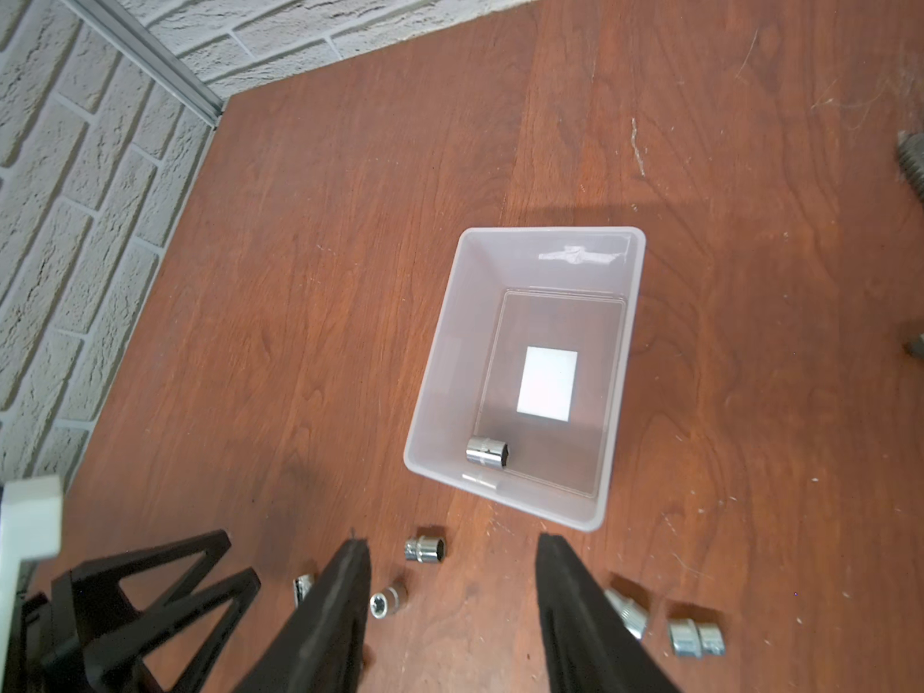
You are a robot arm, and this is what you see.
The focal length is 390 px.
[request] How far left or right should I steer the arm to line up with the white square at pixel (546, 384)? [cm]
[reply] Right 6.2 centimeters
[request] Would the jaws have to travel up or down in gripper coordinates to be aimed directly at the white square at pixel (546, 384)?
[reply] Down
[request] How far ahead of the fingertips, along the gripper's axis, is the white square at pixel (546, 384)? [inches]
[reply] Approximately 6.7 inches
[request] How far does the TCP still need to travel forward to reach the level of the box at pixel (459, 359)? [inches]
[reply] Approximately 6.6 inches
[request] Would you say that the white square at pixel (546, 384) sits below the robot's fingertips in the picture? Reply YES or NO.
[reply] NO
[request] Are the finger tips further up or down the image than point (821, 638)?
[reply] Up
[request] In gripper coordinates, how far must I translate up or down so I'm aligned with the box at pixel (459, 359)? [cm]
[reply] Down 4.0 centimeters
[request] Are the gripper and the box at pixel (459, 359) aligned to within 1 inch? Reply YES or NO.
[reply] NO
